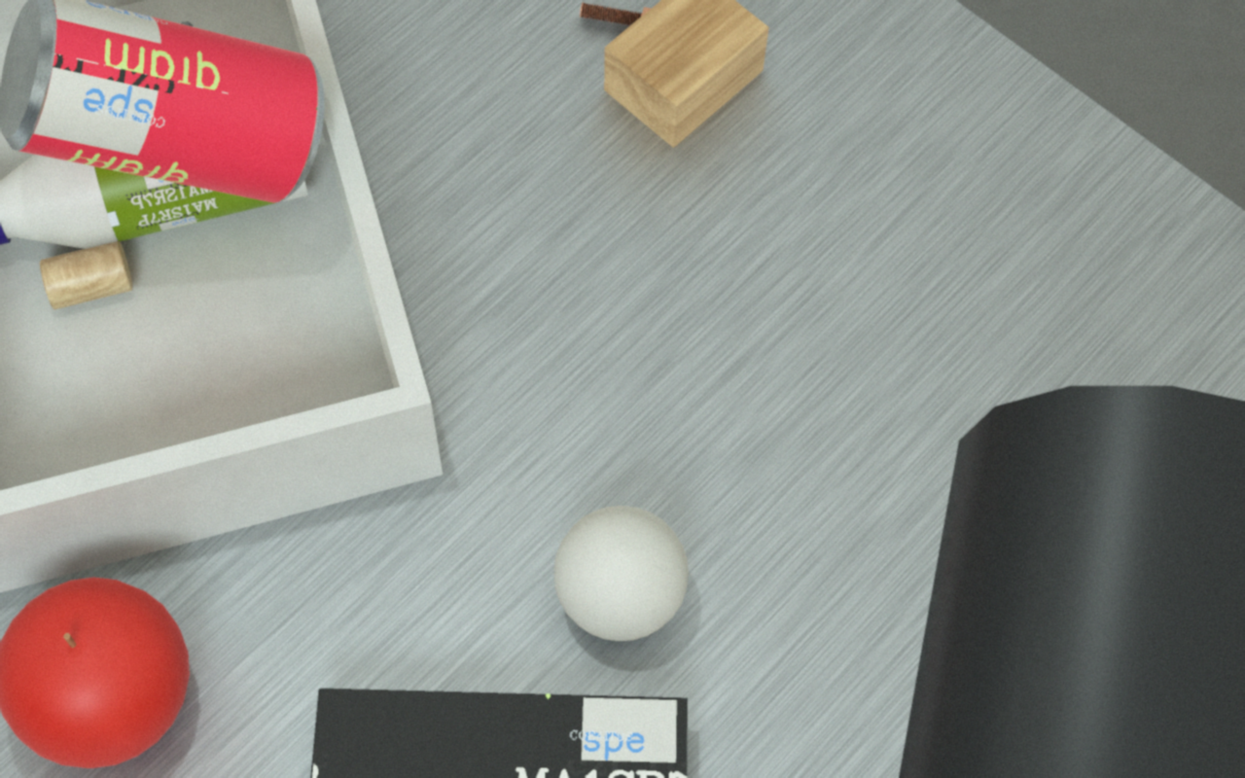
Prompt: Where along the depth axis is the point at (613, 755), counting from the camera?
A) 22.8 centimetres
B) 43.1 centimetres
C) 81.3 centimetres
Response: C)

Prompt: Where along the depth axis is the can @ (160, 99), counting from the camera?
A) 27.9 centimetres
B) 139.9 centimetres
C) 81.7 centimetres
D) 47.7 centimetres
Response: C)

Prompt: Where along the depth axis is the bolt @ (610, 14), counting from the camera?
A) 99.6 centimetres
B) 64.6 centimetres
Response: A)

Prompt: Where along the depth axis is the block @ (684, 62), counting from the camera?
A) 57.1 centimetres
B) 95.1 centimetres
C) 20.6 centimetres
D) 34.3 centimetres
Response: B)

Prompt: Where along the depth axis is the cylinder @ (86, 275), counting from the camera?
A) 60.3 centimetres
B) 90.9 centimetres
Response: B)

